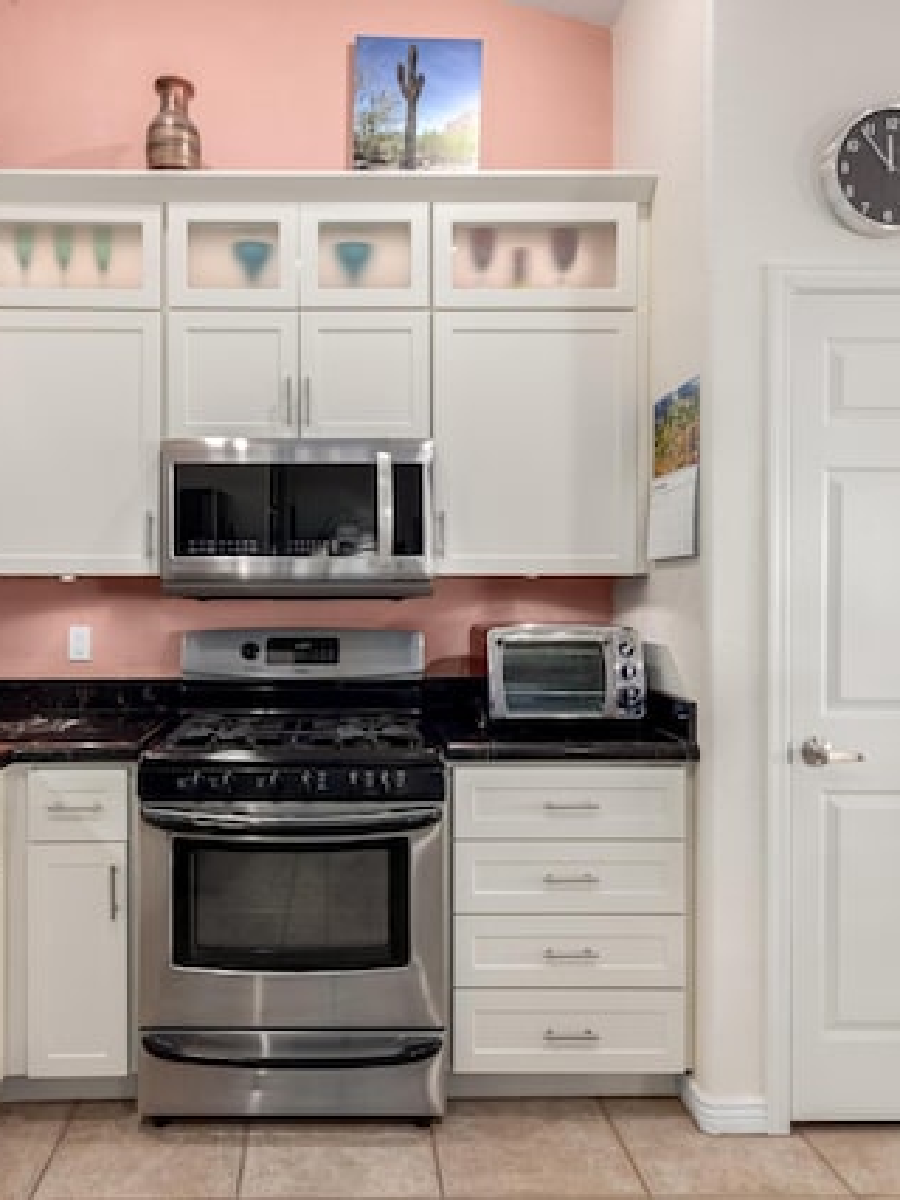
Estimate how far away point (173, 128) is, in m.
2.749
